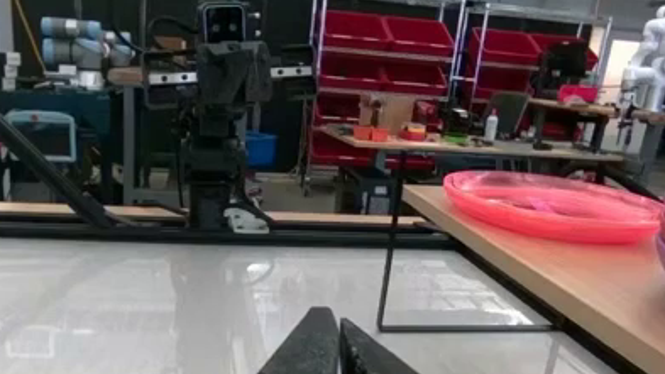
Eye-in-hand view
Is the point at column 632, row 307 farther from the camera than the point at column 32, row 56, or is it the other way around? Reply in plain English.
The point at column 32, row 56 is further.
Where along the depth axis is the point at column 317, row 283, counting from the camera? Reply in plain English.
Roughly 0.62 meters.
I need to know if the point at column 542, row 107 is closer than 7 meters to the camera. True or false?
true
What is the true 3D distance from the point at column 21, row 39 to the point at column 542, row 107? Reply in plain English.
It's about 3.74 meters.
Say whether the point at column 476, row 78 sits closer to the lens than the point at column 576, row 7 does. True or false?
true
